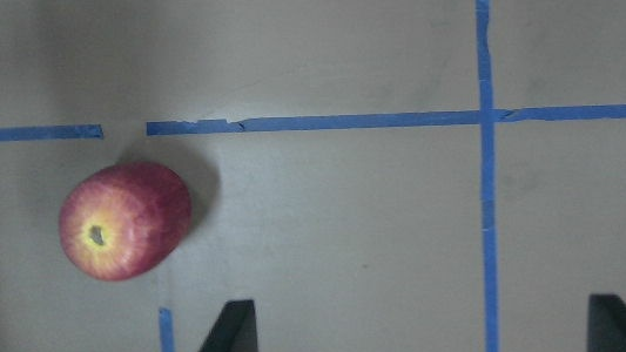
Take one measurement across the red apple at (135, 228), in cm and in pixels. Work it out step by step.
Physical span ≈ 7.0 cm
Edge pixels: (87, 180), (164, 257)
Apparent span = sqrt((164 - 87)^2 + (257 - 180)^2) = 109 px
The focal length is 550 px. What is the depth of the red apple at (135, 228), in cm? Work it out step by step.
Distance = focal length * physical span / apparent span = 550 * 7.0 / 109 = 35.3 cm
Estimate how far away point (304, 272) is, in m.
0.41
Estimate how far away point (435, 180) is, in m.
0.40
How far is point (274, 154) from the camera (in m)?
0.40
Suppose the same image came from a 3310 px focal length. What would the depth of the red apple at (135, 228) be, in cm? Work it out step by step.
Distance = focal length * physical span / apparent span = 3310 * 7.0 / 109 = 212.6 cm
